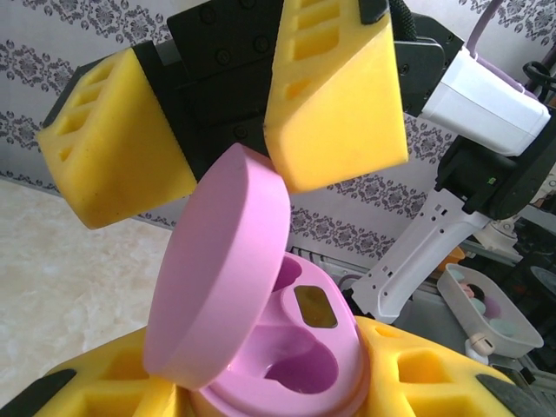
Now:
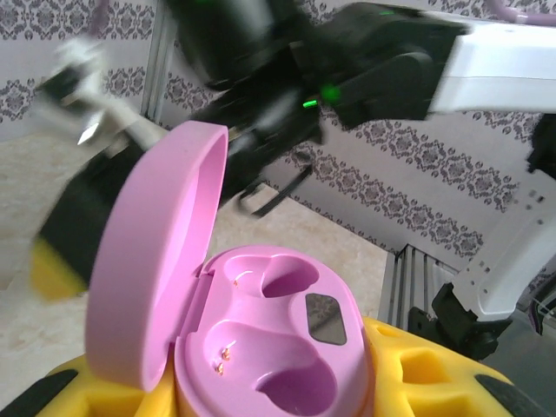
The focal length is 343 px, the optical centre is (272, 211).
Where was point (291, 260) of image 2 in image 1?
moved
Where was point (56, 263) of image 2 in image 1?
out of view
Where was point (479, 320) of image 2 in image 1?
hidden
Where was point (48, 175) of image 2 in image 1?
out of view
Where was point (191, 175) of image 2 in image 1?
moved
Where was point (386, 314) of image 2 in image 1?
hidden
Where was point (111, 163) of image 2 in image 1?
out of view
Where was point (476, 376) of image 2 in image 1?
on the gripper
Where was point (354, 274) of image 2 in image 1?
hidden
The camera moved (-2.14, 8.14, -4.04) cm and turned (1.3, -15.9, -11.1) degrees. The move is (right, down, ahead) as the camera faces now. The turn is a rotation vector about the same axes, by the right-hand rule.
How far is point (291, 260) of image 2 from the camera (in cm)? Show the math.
Match in image 1: it moved, so can't triangulate
Estimated depth: about 9.7 cm
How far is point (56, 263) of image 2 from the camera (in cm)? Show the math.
Match in image 1: out of view, so can't triangulate
Estimated depth: about 16.4 cm
